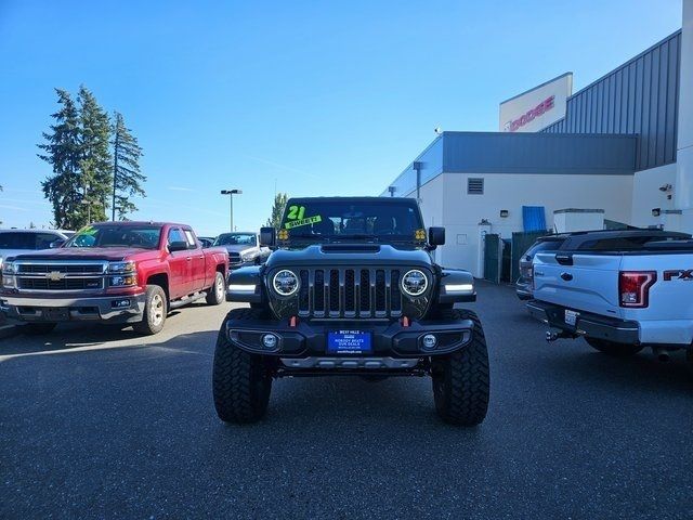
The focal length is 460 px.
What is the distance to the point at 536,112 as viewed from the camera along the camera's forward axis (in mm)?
28953

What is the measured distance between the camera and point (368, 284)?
339 centimetres

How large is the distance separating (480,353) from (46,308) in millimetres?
5863

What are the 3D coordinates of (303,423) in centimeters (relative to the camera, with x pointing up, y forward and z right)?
(-134, 377, -35)

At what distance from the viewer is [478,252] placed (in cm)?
1905

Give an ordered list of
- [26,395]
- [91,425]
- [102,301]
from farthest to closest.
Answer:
[102,301] → [26,395] → [91,425]

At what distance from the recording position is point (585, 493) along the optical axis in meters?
2.72

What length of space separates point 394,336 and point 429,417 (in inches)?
43.3

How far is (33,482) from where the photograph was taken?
2.81m

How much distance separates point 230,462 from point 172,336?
15.2 feet

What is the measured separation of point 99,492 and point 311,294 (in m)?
1.79

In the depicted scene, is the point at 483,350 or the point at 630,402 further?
the point at 630,402

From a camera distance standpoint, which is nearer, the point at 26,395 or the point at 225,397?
the point at 225,397

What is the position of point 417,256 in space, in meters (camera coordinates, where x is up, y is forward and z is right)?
(0.03, 3.60, 0.56)

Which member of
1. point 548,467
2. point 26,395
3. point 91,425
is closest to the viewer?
point 548,467

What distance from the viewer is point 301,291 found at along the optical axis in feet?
11.2

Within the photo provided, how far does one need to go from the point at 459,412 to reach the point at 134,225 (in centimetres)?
689

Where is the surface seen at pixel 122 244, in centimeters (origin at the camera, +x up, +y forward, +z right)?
(27, 799, -390)

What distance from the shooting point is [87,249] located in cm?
728

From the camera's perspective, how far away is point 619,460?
3.14 m

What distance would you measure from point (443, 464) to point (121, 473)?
2.09m

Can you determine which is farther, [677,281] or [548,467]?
[677,281]

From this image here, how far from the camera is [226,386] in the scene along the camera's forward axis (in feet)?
11.6
